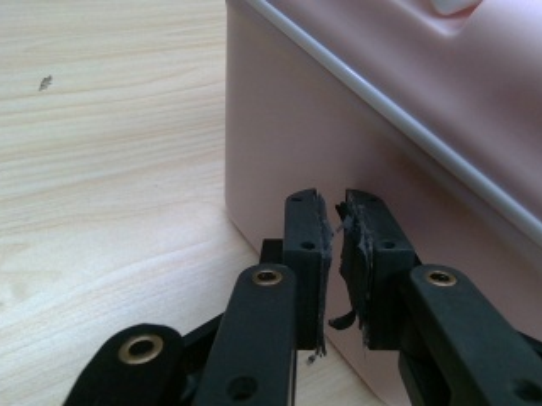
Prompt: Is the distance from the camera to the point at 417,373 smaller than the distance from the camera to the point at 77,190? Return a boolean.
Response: true

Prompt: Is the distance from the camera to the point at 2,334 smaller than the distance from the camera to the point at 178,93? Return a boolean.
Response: true

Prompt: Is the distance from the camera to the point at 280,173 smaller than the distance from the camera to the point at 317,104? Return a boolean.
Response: false

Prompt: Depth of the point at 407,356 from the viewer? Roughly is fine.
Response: about 7 cm

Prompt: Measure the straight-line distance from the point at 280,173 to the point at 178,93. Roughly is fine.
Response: about 15 cm

